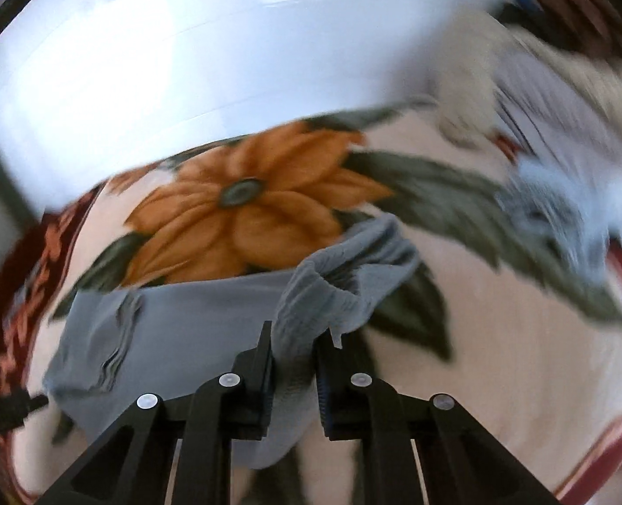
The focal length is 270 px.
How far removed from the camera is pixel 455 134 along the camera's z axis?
1.361ft

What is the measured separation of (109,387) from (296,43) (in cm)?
77.5

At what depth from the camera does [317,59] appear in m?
0.575

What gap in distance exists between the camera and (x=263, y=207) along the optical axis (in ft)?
1.352

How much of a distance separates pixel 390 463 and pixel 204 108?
30.47 inches

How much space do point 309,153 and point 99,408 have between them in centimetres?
50.5

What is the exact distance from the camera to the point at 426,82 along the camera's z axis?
2.145 ft

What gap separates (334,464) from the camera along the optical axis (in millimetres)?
149

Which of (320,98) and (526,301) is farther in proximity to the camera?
(320,98)

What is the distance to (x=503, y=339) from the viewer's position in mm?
181

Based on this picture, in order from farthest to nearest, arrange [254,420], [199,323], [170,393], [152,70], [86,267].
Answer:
[152,70]
[86,267]
[199,323]
[170,393]
[254,420]

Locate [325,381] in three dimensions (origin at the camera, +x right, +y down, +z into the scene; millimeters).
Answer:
(5, 40, 77)

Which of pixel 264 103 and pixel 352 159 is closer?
pixel 352 159

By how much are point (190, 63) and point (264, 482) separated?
79.5cm

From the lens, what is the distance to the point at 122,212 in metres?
0.484

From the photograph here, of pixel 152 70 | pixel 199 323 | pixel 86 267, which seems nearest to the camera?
pixel 199 323

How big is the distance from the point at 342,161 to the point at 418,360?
35.9cm

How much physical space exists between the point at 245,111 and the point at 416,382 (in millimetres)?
716

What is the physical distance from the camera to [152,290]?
0.930 feet

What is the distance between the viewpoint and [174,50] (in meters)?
0.471

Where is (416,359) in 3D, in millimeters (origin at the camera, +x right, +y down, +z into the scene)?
(84, 83, 189)

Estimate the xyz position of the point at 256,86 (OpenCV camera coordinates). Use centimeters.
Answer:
(-13.7, -43.7, 60.0)

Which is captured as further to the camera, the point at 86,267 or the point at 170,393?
the point at 86,267
